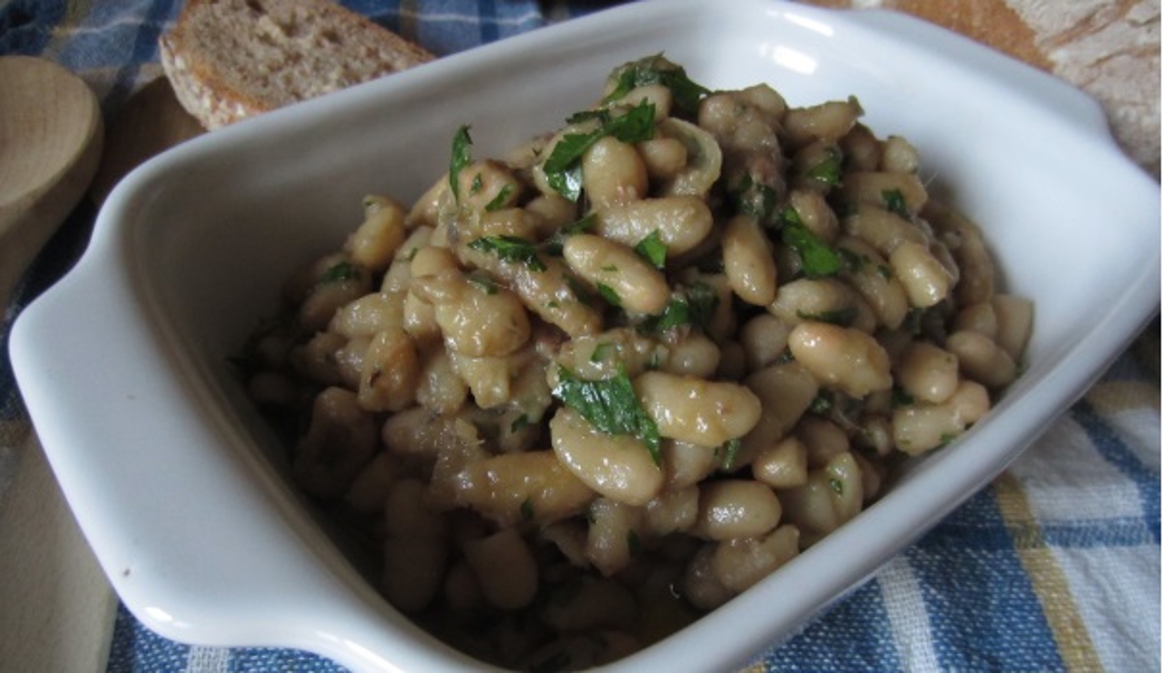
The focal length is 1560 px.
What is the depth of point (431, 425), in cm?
21.5
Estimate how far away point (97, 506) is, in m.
0.179
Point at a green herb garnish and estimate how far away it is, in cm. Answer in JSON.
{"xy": [583, 141], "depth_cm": 21.7}
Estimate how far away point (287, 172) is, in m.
0.246
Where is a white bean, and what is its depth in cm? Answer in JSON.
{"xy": [521, 489], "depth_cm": 20.6}
